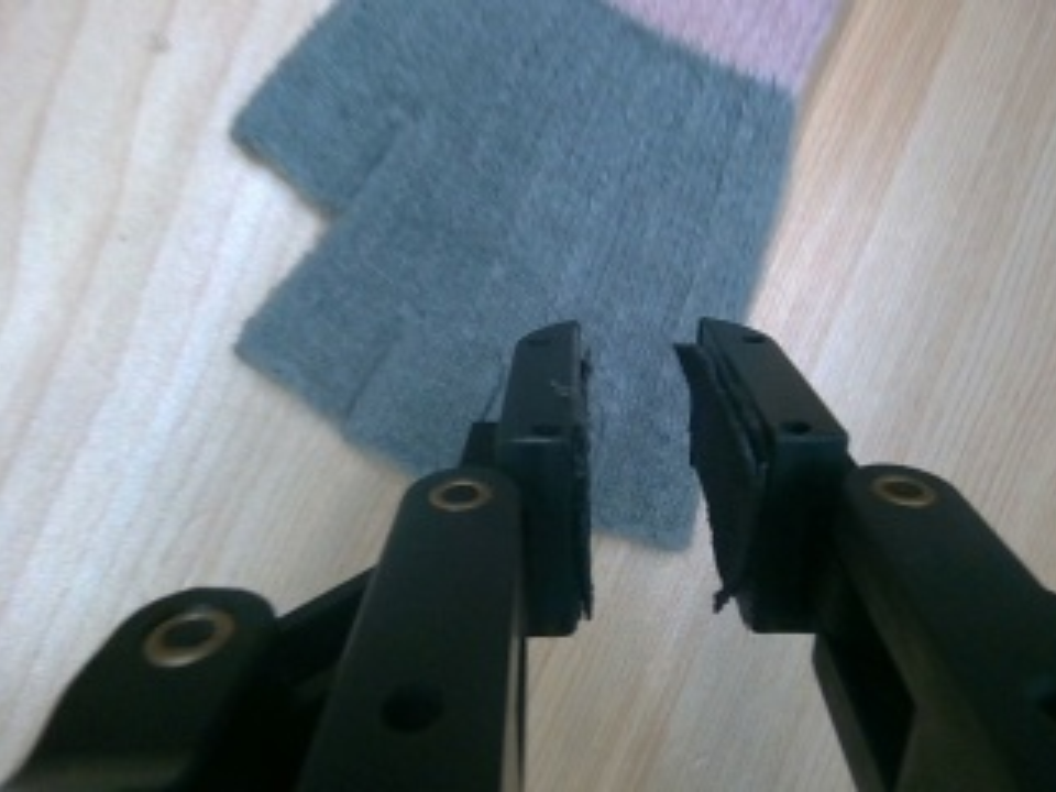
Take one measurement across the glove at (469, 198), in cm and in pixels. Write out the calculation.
True size ≈ 10.8 cm
Edges: (236, 134), (755, 277)
Apparent size = sqrt((755 - 236)^2 + (277 - 134)^2) = 538 px
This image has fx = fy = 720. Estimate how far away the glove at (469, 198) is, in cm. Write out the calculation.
Distance = focal length * true size / apparent size = 720 * 10.8 / 538 = 14.5 cm
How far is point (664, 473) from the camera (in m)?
0.144
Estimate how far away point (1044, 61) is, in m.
0.171
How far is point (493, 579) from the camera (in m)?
0.064
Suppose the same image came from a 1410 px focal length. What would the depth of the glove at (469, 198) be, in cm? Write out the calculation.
Distance = focal length * true size / apparent size = 1410 * 10.8 / 538 = 28.3 cm
